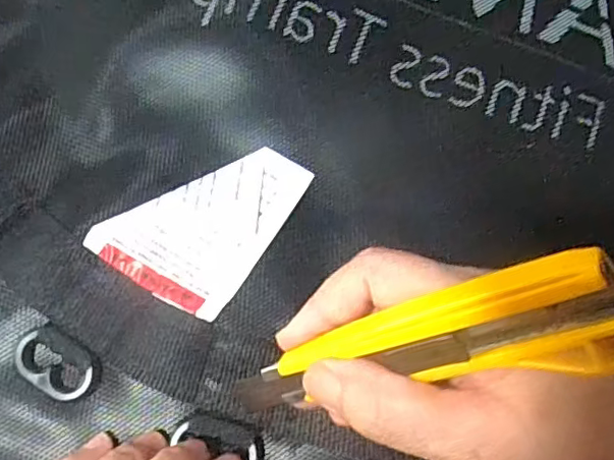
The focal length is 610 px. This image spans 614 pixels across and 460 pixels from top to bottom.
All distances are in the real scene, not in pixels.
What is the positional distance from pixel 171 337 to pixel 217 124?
0.370 ft

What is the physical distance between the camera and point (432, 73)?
1.077ft

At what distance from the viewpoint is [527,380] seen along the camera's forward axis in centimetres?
20.4

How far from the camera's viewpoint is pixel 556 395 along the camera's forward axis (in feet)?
0.65

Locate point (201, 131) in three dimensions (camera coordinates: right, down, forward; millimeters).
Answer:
(-56, -52, 320)

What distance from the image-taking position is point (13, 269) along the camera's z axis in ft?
0.96

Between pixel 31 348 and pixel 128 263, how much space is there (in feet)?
0.19

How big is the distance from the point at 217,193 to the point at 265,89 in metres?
0.06

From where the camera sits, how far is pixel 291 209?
30.4cm

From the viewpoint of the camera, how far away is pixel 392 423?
20.3 centimetres

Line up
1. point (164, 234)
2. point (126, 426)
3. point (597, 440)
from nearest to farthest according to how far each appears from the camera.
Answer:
1. point (597, 440)
2. point (126, 426)
3. point (164, 234)

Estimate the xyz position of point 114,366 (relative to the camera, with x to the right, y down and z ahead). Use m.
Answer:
(-0.088, 0.063, 0.279)

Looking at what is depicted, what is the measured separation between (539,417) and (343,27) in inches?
8.70

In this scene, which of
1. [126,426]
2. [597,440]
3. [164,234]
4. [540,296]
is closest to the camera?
[540,296]

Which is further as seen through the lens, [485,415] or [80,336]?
[80,336]

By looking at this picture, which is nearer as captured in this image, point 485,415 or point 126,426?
point 485,415

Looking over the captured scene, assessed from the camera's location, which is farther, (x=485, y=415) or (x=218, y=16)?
(x=218, y=16)

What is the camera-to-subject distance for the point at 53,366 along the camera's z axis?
27.8 centimetres

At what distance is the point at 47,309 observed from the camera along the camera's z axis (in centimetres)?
28.6

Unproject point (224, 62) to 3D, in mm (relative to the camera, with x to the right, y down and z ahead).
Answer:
(-43, -88, 320)

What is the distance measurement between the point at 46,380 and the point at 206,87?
0.16m

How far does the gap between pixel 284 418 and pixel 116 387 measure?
0.08 meters

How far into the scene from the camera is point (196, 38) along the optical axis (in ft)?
1.06
